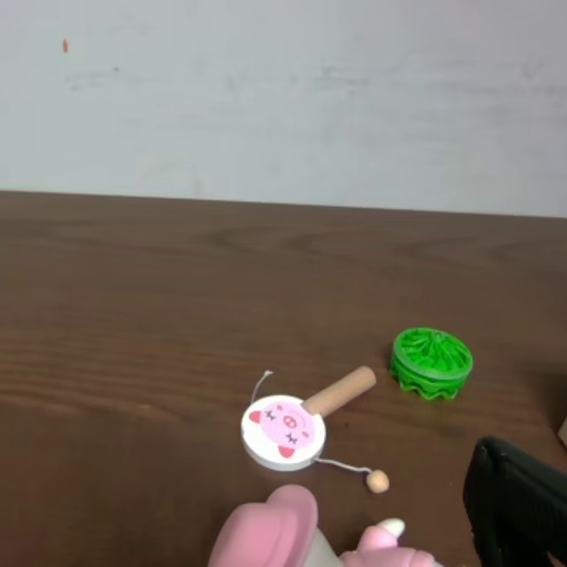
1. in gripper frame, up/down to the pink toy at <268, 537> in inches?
4.2 down
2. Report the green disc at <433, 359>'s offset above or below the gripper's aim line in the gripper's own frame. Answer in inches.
4.8 down
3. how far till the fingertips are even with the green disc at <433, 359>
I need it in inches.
8.4
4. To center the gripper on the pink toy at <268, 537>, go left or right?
right
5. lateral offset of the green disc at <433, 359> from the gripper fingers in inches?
5.7 to the right
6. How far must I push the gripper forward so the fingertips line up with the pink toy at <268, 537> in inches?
2.6
